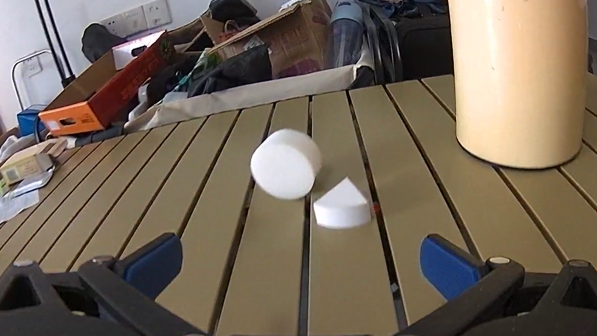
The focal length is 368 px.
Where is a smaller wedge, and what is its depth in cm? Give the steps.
Location: (342, 205)
Opposite edges: (324, 227), (363, 194)
Size in the image = √((363 - 324)² + (227 - 194)²) = 51 px
Actual size ≈ 4.1 cm
Depth = focal length · actual size / size in the image = 368 · 4.1 / 51 = 29.6 cm
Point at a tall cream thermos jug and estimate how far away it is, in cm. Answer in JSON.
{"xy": [516, 12], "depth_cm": 23.8}
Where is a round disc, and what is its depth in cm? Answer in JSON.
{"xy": [286, 171], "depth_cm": 32.9}
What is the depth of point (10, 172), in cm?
55.6
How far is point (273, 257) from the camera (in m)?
0.274
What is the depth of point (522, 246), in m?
0.219
